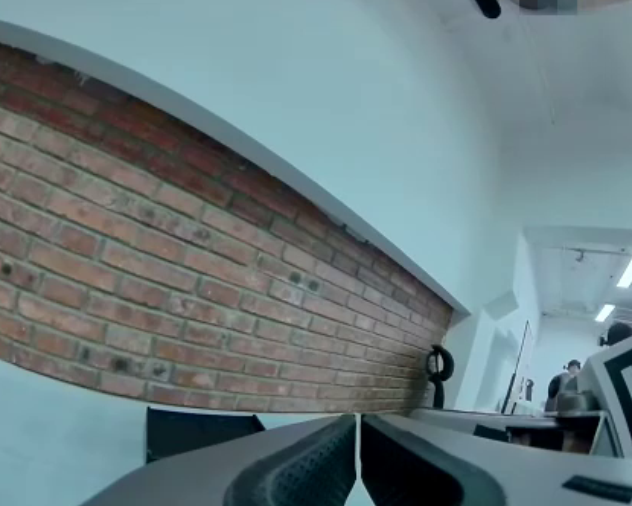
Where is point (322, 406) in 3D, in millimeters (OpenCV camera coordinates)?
(6, 565, 734)

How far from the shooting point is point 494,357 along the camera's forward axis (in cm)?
175.0

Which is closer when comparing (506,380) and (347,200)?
(347,200)

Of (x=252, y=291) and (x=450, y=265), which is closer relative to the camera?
(x=252, y=291)

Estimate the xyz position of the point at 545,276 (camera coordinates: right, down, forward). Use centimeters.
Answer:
(471.7, 25.1, 335.7)

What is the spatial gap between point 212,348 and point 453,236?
1116 millimetres

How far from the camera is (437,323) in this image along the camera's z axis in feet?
3.974

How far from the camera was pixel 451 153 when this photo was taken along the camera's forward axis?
1038mm

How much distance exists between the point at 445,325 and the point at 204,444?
4.654 ft

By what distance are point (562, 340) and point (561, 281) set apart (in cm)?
258.2

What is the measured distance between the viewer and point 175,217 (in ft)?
1.779

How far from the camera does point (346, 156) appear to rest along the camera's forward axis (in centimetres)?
65.4

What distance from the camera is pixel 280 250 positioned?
0.691 m

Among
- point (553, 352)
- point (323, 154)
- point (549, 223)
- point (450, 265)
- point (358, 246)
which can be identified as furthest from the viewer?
point (553, 352)

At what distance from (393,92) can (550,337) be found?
7.729 m

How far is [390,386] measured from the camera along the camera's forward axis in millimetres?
955

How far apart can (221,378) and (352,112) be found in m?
0.860

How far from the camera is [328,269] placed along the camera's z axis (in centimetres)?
78.1

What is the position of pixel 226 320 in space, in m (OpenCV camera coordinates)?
(-0.245, 0.174, 0.591)

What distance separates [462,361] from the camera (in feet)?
3.678

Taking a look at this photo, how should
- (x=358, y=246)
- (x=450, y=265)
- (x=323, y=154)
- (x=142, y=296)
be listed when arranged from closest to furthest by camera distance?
(x=142, y=296), (x=323, y=154), (x=358, y=246), (x=450, y=265)

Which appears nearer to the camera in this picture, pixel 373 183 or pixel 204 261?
pixel 204 261

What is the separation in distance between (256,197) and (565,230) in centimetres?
192.0
